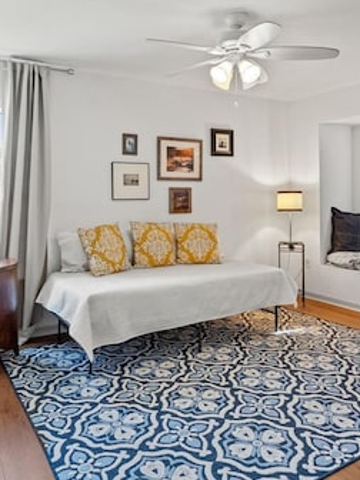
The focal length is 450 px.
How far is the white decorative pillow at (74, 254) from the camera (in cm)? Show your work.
Endpoints: (72, 231), (72, 272)
Actual size ≈ 37.5 cm
Size in the image = 272 - 231 = 41 px
Depth = focal length * actual size / size in the image = 450 * 37.5 / 41 = 411.6 cm
